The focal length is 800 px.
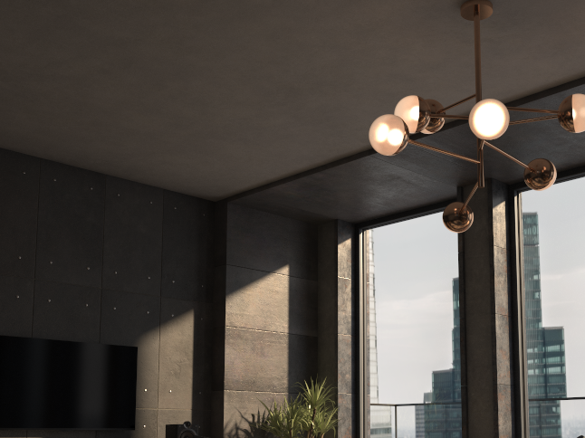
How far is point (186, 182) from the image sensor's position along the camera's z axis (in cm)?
745

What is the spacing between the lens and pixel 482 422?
21.6ft

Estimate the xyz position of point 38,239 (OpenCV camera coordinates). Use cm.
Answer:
(-206, 18, 673)

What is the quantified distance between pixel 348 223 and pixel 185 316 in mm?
2037

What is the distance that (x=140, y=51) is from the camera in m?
5.03

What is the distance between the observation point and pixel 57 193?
273 inches

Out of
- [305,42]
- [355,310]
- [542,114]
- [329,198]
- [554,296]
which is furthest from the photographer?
[355,310]

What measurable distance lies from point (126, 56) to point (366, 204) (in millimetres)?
3346

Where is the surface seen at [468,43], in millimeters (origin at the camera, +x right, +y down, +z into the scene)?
(1037, -1022, 4807)

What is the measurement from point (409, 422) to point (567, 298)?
201cm

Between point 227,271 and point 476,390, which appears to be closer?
point 476,390

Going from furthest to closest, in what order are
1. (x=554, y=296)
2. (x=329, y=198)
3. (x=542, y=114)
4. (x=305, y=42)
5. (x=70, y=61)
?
1. (x=329, y=198)
2. (x=554, y=296)
3. (x=542, y=114)
4. (x=70, y=61)
5. (x=305, y=42)

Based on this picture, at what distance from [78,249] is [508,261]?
3.70m

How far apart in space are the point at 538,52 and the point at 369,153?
1913 mm

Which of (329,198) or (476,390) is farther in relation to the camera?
(329,198)

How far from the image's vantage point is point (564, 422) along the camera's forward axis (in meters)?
6.29

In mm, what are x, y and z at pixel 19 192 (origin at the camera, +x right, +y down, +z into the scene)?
(-2180, -196, 6711)

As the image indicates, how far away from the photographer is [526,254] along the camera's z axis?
22.6 ft

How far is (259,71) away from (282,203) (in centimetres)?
273

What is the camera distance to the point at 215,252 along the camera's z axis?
7860 millimetres

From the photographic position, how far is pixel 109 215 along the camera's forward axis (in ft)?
23.6

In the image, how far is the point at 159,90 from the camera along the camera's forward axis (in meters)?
5.56

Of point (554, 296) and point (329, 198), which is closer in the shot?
point (554, 296)
